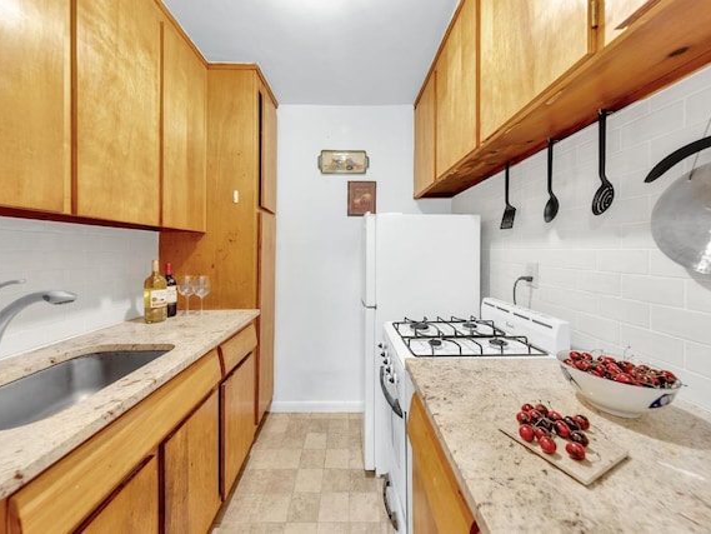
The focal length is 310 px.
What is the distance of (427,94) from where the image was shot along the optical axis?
6.57 ft

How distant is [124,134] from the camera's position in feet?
4.00

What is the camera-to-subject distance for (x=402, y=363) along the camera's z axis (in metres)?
1.14

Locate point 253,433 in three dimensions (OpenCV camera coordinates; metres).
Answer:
(-0.64, 1.03, 1.90)

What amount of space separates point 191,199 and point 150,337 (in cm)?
80

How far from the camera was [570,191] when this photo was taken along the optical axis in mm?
1248

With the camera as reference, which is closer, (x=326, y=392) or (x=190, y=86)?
(x=190, y=86)

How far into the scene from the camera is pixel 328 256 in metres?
2.44

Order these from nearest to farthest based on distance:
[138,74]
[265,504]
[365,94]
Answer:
1. [138,74]
2. [265,504]
3. [365,94]

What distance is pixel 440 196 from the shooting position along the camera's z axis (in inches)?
99.5

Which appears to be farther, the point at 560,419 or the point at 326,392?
the point at 326,392

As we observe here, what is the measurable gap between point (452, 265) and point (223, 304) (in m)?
1.42

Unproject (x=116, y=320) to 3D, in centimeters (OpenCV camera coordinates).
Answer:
(-125, 28, 159)

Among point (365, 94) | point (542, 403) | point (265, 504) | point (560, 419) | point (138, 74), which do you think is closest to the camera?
point (560, 419)

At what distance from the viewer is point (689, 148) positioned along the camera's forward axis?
0.80m

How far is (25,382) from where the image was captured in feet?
3.26

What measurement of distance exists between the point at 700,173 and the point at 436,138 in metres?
1.25

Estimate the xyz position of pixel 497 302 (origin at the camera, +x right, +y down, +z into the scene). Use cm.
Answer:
(75, 18, 162)

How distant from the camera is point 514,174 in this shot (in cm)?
167

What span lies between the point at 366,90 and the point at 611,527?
2.43 m

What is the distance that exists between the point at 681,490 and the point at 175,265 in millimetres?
2191

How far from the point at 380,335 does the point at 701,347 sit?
3.99ft

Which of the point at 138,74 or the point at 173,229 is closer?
the point at 138,74
